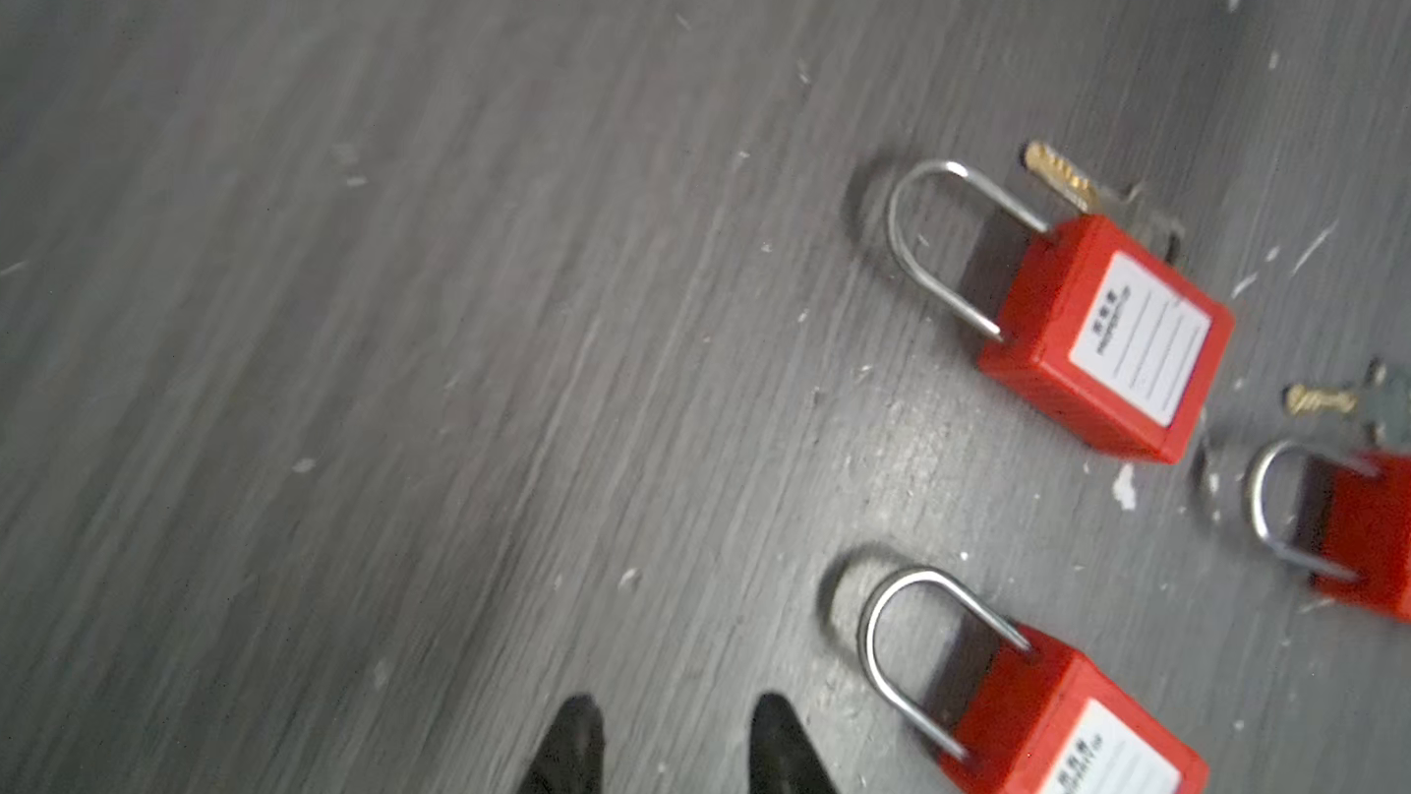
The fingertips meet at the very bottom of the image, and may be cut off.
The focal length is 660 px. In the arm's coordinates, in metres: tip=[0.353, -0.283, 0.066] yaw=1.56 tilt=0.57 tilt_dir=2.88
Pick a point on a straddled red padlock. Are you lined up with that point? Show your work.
Straddled red padlock: pixel (1108, 339)
Spot straight below the gripper: (626, 626)
Gap right in the image ≈ 0.108 m
Gap up in the image ≈ 0.059 m
Image right, in the arm's axes = (cos(yaw), sin(yaw)) = (cos(1.56), sin(1.56)) = (0.011, 1.000)
Image up, in the arm's axes = (-sin(yaw), cos(yaw)) = (-1.000, 0.011)
Move = gap right × image right + gap up × image up = 0.108 × (0.011, 1.000) + 0.059 × (-1.000, 0.011) = (-0.058, 0.109) m
Target = tip + move = (0.353, -0.283) + (-0.058, 0.109) = (0.295, -0.174) m
Distance to move = √((-0.058)² + 0.109²) = 0.123 m
Lined up (within 0.02 m)? 0.123 ≥ 0.02, so no
